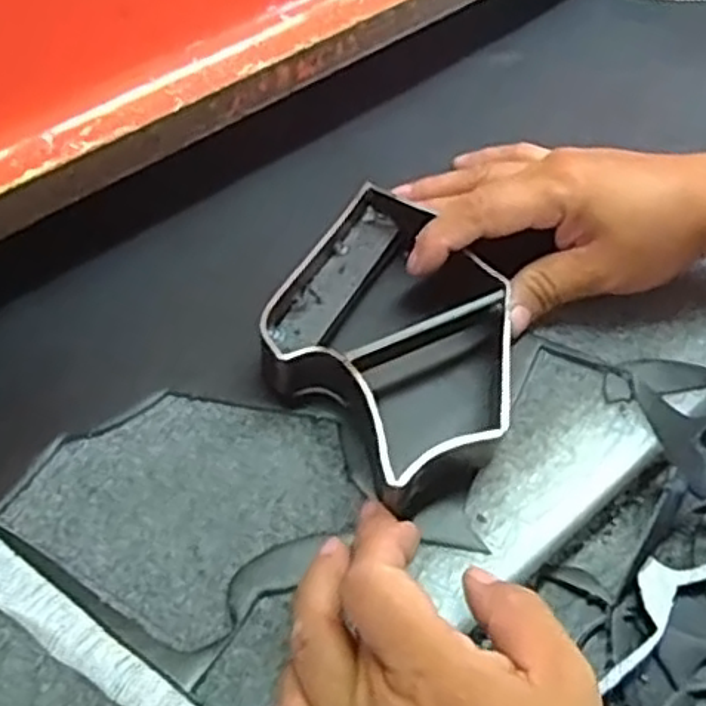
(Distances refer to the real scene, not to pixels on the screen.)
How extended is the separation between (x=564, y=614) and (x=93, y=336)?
243 mm

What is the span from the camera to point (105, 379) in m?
0.39

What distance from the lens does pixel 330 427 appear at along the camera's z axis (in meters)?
0.37

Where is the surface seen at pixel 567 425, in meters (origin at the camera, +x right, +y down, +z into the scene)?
(0.096, 0.032, 0.374)

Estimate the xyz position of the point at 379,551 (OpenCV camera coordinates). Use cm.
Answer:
(1.0, 6.7, 29.0)

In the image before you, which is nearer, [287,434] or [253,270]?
[287,434]

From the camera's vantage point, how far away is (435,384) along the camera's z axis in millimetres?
389

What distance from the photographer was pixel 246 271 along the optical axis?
0.43m

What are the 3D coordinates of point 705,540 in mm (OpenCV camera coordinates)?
(163, 86, 384)

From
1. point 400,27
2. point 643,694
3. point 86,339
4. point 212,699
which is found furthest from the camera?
point 400,27

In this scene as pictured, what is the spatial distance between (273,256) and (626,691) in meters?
0.26

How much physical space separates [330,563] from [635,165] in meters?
0.22

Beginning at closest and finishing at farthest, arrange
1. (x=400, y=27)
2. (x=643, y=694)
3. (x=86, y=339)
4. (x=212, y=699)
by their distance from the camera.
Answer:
(x=212, y=699) → (x=643, y=694) → (x=86, y=339) → (x=400, y=27)

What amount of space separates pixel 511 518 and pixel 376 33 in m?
0.26

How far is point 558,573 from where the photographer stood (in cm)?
37.1

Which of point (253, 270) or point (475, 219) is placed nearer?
point (475, 219)

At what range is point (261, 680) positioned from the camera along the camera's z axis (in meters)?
0.32

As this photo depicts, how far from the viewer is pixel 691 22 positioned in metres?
0.54

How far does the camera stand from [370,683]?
0.27 meters

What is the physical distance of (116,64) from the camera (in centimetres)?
37.5

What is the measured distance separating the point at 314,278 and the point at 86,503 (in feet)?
0.45

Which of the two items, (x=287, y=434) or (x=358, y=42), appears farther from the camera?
(x=358, y=42)

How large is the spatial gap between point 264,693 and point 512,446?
14.3 cm
